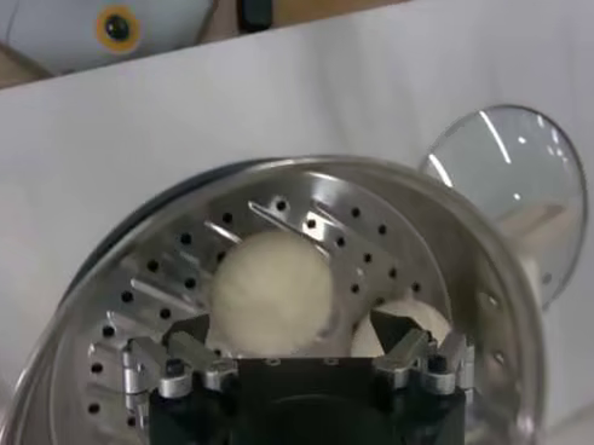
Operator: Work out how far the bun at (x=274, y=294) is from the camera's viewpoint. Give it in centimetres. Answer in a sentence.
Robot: Relative to the camera, the bun at (x=274, y=294) sits at a depth of 21.7 centimetres.
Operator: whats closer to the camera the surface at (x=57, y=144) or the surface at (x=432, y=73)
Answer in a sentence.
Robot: For the surface at (x=57, y=144) versus the surface at (x=432, y=73), closer to the camera is the surface at (x=57, y=144).
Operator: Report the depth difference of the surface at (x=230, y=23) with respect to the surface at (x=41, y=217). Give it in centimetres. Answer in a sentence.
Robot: The depth gap between the surface at (x=41, y=217) and the farther surface at (x=230, y=23) is 73.3 centimetres.
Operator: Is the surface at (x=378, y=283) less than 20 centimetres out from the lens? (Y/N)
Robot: N
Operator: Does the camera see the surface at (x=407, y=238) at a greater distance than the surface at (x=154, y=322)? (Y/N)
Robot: Y
